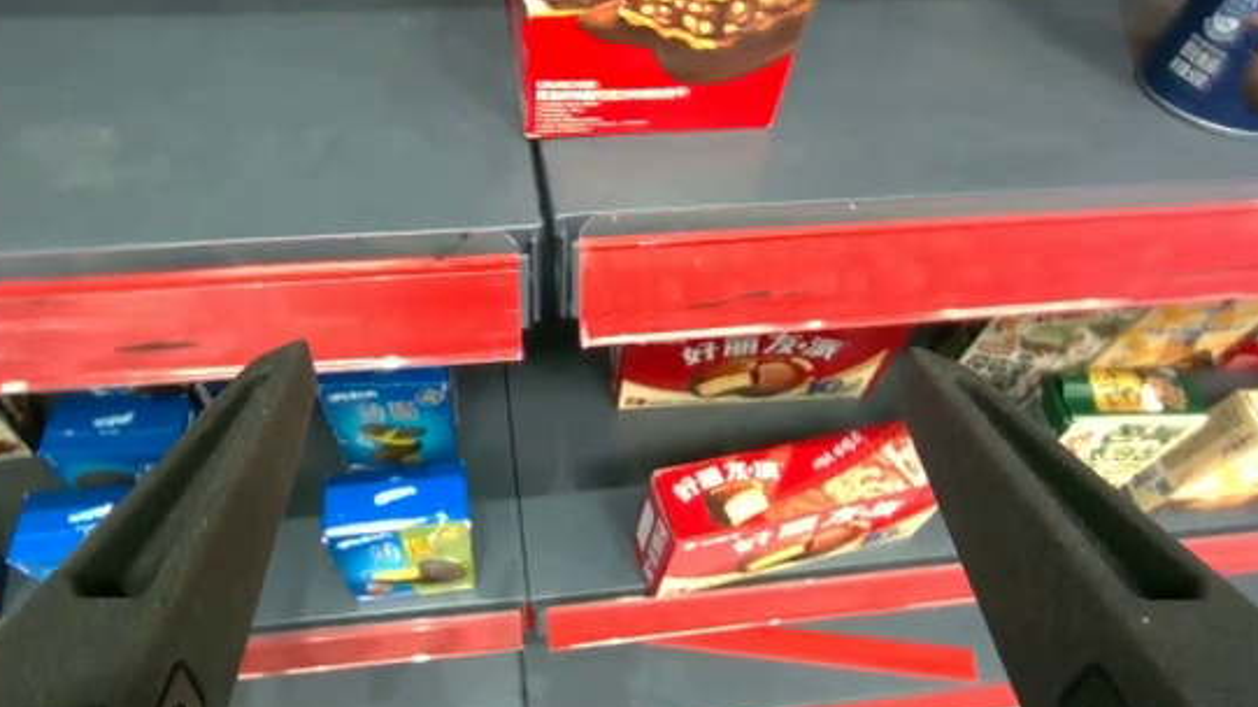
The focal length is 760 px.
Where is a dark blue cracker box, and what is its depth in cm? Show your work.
Pixel: (398, 519)
Endpoints: (324, 540), (470, 525)
Size in the image = √((470 - 324)² + (540 - 525)²) = 147 px
Real size ≈ 10.2 cm
Depth = focal length · real size / size in the image = 760 · 10.2 / 147 = 52.7 cm
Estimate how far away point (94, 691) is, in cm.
6.6
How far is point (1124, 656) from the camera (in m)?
0.075
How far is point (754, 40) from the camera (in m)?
0.267
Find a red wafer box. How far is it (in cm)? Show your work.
Pixel: (784, 366)
Endpoints: (614, 374), (888, 360)
Size in the image = √((888 - 614)² + (374 - 360)²) = 274 px
Real size ≈ 26.6 cm
Depth = focal length · real size / size in the image = 760 · 26.6 / 274 = 73.8 cm
